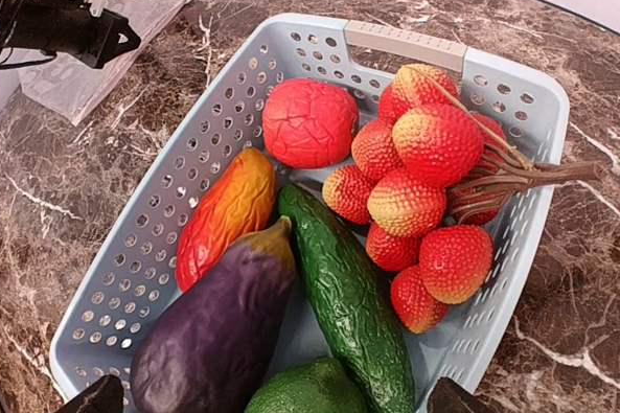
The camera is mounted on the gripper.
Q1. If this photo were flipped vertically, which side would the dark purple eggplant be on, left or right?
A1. left

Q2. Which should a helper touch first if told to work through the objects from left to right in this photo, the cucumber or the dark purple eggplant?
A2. the dark purple eggplant

